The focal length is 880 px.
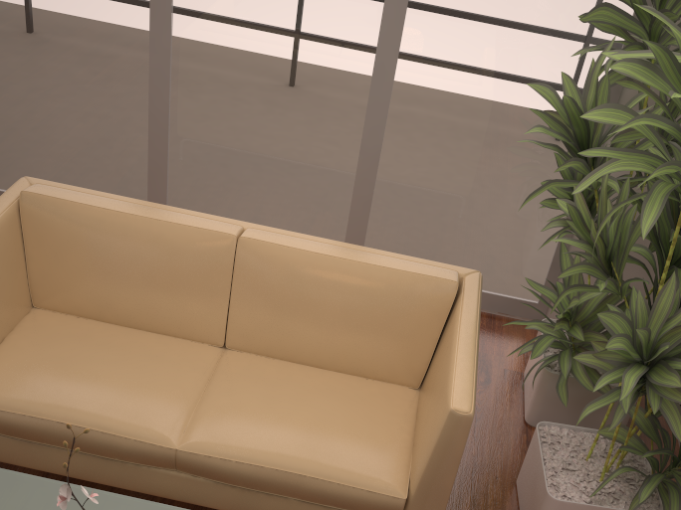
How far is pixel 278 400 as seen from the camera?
9.97 ft

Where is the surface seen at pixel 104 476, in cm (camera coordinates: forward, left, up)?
(291, 80, -75)

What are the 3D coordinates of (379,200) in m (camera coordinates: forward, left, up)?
(4.32, -0.19, 0.26)

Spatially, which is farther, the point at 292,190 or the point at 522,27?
the point at 292,190

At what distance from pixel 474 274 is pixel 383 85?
1.19 m

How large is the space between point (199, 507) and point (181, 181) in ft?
6.13

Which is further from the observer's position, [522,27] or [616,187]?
[522,27]

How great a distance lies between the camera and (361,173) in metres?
4.26

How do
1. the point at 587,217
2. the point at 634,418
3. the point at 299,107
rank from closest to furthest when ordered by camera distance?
the point at 587,217 → the point at 634,418 → the point at 299,107

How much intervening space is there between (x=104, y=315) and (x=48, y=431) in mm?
585

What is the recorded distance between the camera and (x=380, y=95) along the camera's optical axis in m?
4.07

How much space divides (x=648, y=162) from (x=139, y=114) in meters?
2.65

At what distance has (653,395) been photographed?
2.60 meters

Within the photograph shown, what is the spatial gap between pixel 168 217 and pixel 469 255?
1728 mm

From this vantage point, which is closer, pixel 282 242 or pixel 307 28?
pixel 282 242

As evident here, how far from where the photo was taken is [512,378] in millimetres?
4066

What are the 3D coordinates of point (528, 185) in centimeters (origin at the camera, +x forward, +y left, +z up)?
(416, -88, 32)

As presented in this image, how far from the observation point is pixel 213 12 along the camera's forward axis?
402 centimetres

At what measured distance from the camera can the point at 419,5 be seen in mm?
3863

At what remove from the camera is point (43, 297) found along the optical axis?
3326 mm

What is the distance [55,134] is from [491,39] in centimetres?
214

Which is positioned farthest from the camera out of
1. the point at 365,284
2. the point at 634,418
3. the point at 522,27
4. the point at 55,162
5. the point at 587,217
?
the point at 55,162

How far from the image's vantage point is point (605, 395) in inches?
108
